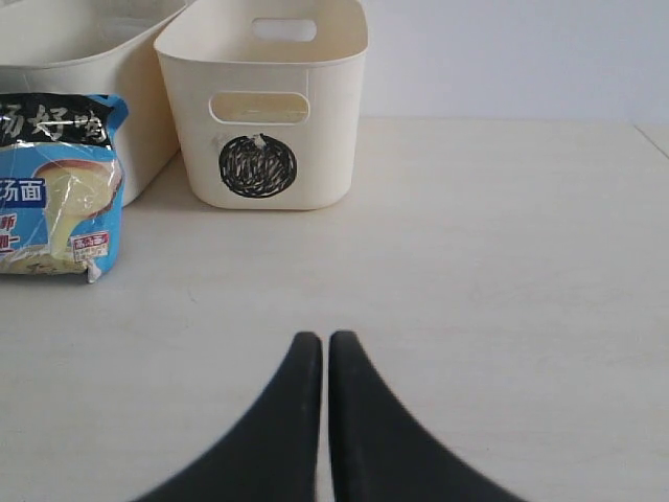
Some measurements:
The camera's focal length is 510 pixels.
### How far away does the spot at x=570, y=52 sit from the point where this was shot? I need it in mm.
606 mm or so.

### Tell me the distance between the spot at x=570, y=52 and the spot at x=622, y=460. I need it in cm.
Around 47.4 cm, point to point.

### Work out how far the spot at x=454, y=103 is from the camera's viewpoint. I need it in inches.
About 25.6 in.

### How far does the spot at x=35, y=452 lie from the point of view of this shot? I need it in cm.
28.7 cm.

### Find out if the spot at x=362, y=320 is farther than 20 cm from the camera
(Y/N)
Y

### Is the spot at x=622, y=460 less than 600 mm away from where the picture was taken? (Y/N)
Y

